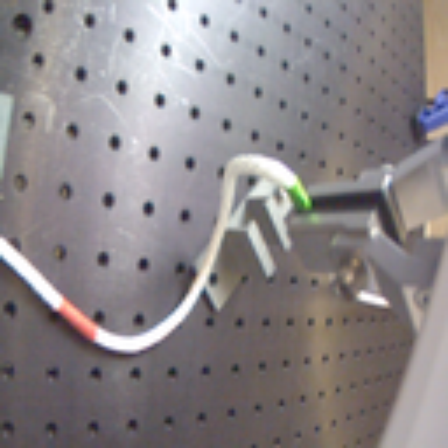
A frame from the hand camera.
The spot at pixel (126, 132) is 0.0 inches above the work surface.
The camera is 7.8 inches above the work surface.
